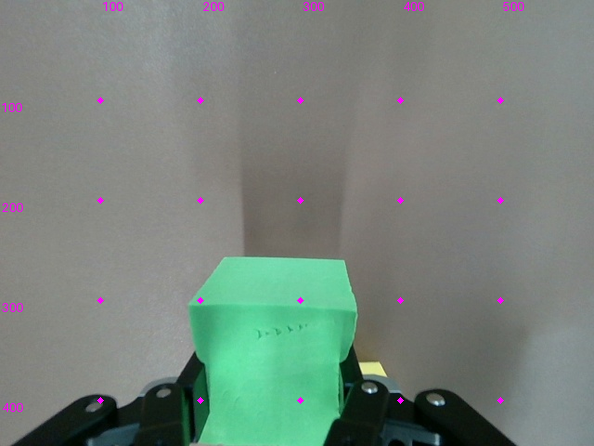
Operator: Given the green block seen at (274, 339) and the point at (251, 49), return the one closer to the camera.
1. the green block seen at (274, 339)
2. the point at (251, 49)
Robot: 1.
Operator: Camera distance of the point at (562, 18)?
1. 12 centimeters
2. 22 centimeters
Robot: 2.
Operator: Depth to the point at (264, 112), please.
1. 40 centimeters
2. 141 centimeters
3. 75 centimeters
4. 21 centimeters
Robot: 4.
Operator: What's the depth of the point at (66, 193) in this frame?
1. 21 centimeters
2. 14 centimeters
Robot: 1.
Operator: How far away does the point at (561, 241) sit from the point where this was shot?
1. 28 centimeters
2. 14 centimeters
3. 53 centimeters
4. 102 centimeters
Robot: 1.
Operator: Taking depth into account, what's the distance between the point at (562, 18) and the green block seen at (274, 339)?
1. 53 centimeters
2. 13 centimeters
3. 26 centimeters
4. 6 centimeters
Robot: 3.
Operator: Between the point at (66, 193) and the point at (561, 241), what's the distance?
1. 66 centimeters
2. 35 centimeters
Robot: 2.
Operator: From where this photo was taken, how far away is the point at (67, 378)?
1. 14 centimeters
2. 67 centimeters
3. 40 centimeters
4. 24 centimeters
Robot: 4.
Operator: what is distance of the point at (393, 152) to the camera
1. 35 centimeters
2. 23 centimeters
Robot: 2.
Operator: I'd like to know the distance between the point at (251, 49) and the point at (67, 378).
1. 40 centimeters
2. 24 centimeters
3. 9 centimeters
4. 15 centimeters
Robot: 2.
